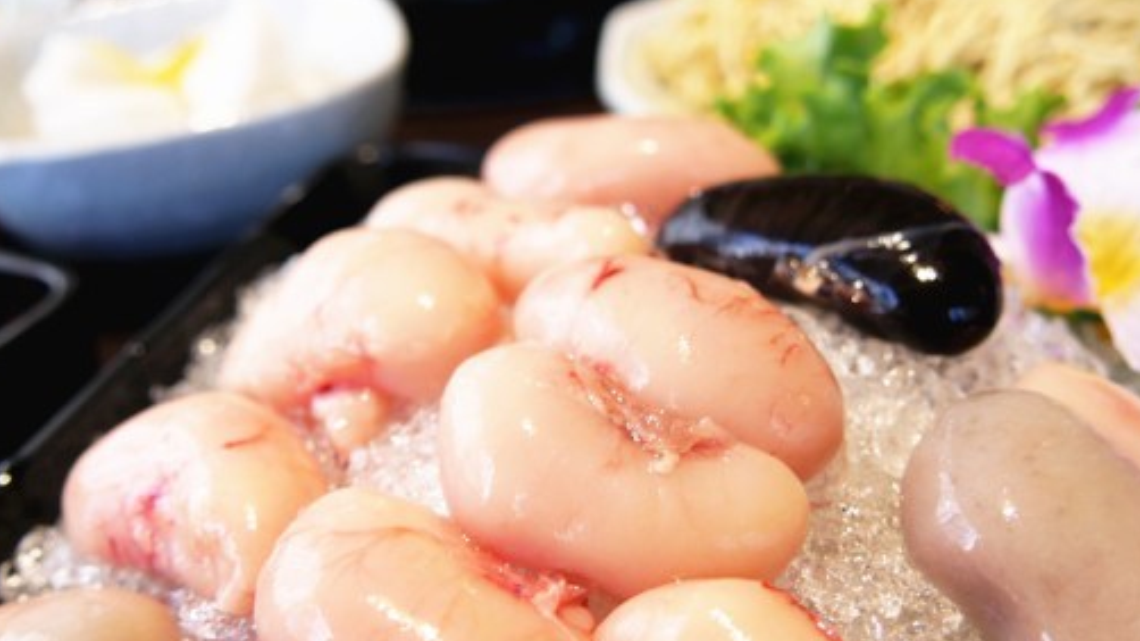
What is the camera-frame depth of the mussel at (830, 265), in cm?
20.9
